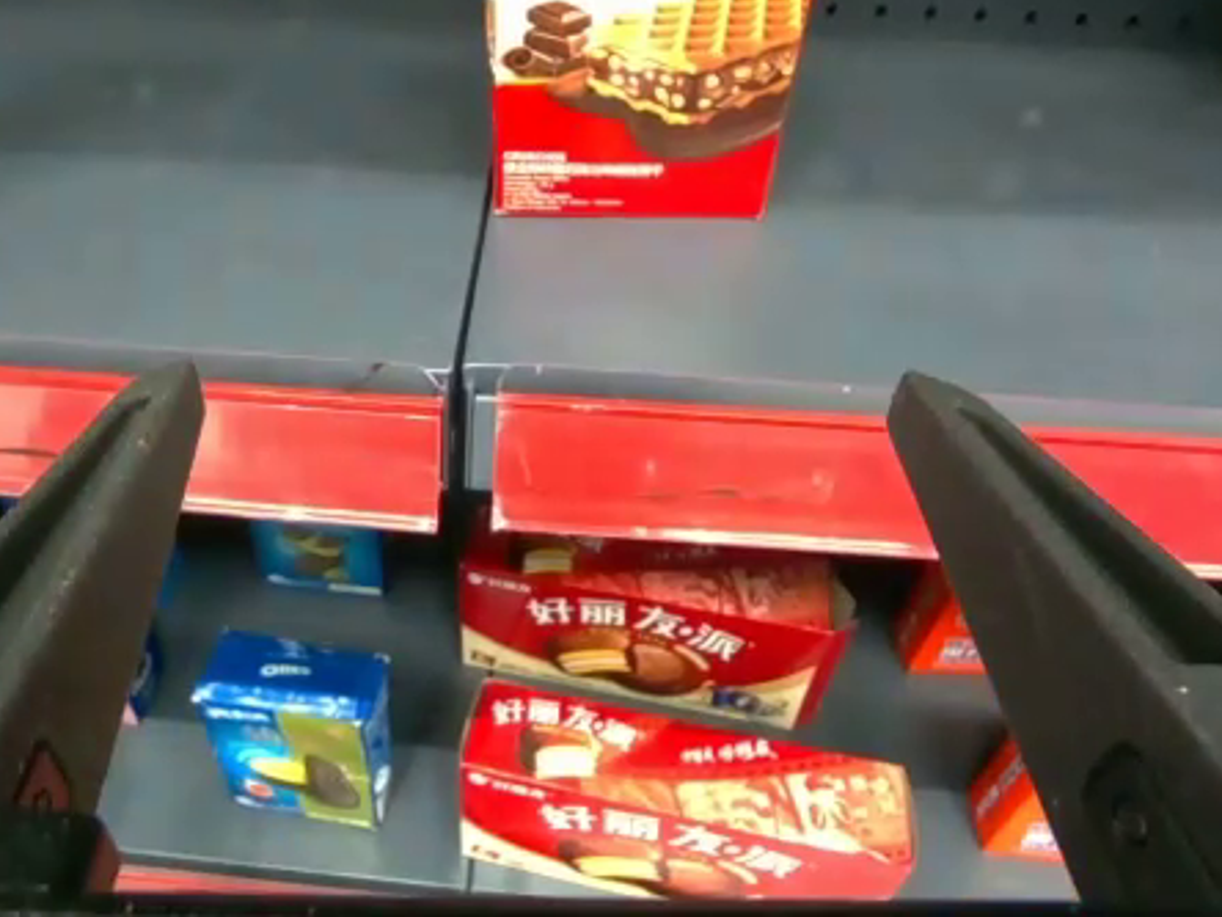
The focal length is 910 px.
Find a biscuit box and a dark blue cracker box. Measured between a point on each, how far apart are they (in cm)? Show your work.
Biscuit box: at (623, 802), depth ≈ 44.8 cm
Dark blue cracker box: at (293, 698), depth ≈ 46.4 cm
Offset across the image ≈ 17.3 cm
Depth offset = 46.4 - 44.8 = 1.6 cm
Distance = sqrt(offset across the image^2 + depth offset^2) = sqrt(17.3^2 + 1.6^2) = 17.4 cm
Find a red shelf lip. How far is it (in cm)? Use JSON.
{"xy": [612, 466], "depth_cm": 24.3}
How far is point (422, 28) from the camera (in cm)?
43.4
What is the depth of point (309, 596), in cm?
63.9
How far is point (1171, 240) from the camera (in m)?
0.301
